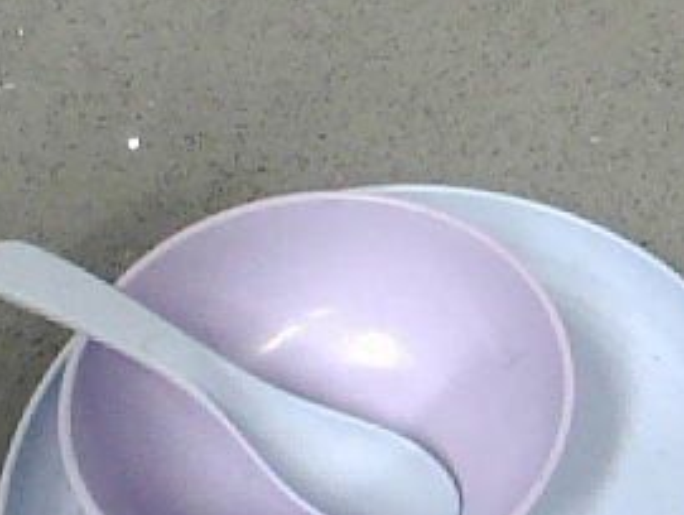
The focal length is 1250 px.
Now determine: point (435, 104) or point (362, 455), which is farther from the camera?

Point (435, 104)

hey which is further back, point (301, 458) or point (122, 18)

Point (122, 18)

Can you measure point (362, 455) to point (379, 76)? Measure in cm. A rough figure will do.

~18 centimetres

